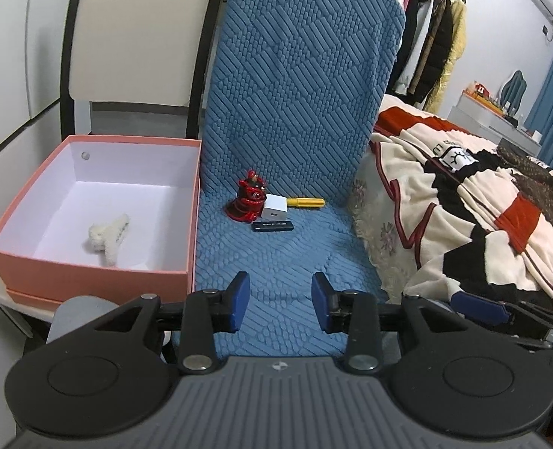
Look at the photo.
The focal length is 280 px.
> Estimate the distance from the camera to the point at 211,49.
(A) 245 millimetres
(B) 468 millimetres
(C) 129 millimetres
(B) 468 millimetres
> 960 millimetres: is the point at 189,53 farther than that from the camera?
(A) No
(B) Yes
(A) No
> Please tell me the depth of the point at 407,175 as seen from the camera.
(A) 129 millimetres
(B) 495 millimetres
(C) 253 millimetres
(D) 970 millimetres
(B) 495 millimetres
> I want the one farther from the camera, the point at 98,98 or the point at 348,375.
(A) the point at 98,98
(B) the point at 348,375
(A) the point at 98,98
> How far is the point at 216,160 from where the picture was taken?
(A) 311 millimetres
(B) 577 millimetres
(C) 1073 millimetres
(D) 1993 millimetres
(B) 577 millimetres
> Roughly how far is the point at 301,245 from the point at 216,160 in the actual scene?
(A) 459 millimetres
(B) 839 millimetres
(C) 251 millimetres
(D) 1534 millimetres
(C) 251 millimetres
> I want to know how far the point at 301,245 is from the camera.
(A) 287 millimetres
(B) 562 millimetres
(B) 562 millimetres
